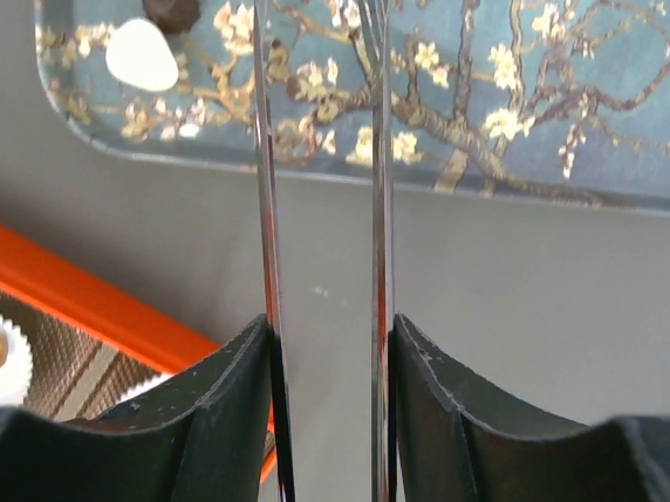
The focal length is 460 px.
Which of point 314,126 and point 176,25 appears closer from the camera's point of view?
point 176,25

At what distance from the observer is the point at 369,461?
0.33 metres

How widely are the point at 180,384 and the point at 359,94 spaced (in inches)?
8.72

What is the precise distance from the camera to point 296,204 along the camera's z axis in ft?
0.92

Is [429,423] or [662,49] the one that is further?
[662,49]

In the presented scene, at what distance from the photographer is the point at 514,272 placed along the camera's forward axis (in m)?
0.32

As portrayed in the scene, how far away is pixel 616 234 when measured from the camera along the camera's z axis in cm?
32.7

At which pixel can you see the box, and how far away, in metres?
(74, 293), 0.235 metres

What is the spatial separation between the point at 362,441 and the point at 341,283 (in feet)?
0.40

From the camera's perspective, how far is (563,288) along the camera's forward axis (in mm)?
329

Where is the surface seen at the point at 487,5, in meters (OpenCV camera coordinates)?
(0.091, -0.146, 0.272)

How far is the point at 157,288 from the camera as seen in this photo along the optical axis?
0.910 feet

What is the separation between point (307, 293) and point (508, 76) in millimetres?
185

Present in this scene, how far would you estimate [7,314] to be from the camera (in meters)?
0.26

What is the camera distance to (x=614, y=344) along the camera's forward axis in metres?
0.35

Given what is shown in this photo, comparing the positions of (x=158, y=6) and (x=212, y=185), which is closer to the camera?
(x=158, y=6)

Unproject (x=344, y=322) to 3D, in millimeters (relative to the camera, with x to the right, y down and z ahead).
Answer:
(7, 47, 304)

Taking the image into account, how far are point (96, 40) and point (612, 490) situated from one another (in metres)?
0.28
